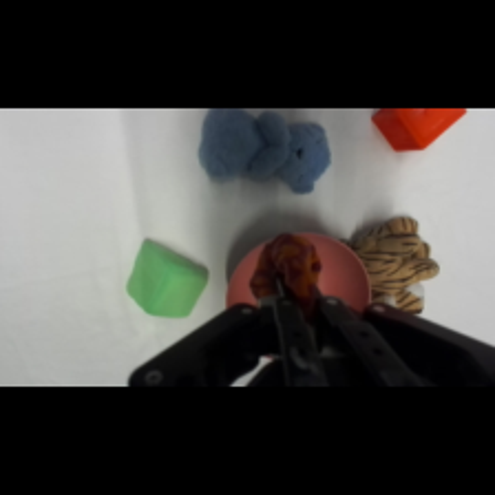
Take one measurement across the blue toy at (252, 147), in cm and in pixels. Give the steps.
True size ~ 14.4 cm
Opposite edges: (204, 139), (330, 160)
Size in pixels = sqrt((330 - 204)**2 + (160 - 139)**2) = 128 px
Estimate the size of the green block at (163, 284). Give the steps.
True size ~ 8.8 cm
Opposite edges: (135, 270), (194, 300)
Size in pixels = sqrt((194 - 135)**2 + (300 - 270)**2) = 66 px
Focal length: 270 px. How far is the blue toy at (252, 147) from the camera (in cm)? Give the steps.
Depth = focal length * true size / size in pixels = 270 * 14.4 / 128 = 30.4 cm
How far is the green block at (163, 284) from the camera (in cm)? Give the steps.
Depth = focal length * true size / size in pixels = 270 * 8.8 / 66 = 36.0 cm
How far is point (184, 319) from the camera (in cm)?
39.6
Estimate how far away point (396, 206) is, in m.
0.358
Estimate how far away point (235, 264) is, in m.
0.374
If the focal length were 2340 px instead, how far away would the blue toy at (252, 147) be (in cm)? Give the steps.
Depth = focal length * true size / size in pixels = 2340 * 14.4 / 128 = 263.2 cm
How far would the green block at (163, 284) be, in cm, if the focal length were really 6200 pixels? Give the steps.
Depth = focal length * true size / size in pixels = 6200 * 8.8 / 66 = 826.7 cm
